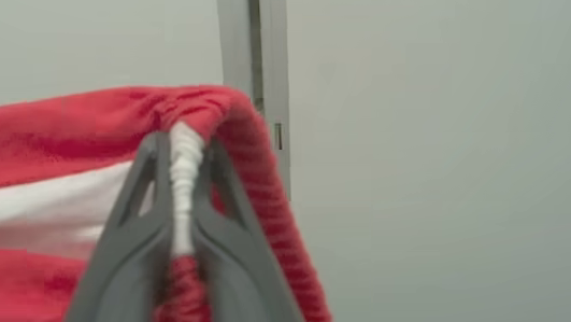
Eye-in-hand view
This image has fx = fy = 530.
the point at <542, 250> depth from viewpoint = 65.7 cm
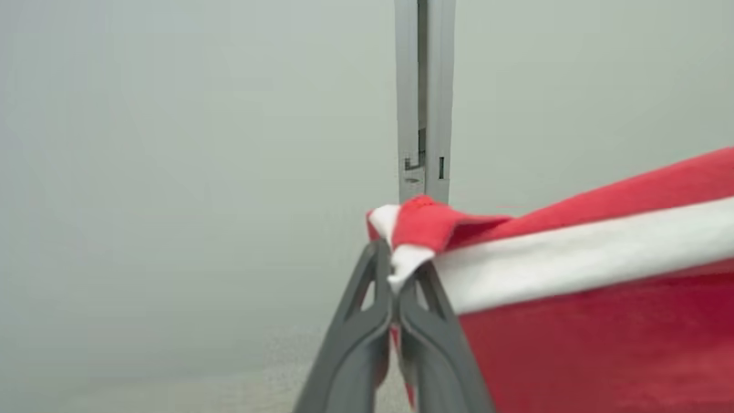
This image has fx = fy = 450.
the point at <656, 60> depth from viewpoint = 67.5 cm
